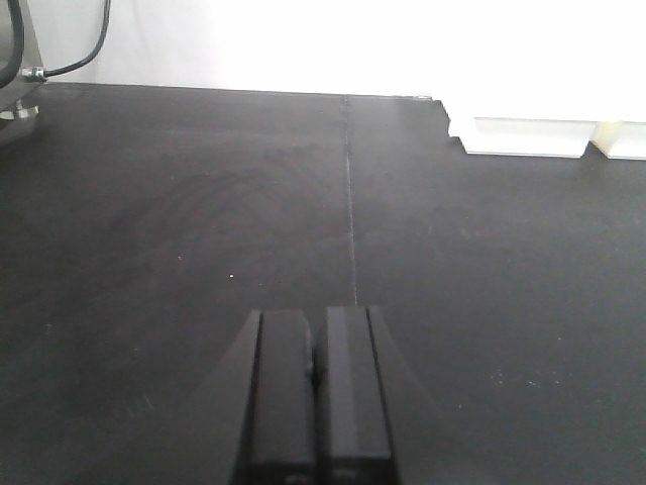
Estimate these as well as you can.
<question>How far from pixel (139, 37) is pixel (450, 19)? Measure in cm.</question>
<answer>Roughly 44.3 cm.</answer>
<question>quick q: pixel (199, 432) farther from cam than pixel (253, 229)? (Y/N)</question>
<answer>N.</answer>
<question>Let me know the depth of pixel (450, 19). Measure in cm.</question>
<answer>Roughly 69.3 cm.</answer>
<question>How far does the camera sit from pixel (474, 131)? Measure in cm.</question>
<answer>Roughly 55.5 cm.</answer>
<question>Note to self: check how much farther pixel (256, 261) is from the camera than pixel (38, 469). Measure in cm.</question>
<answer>Roughly 14.5 cm.</answer>
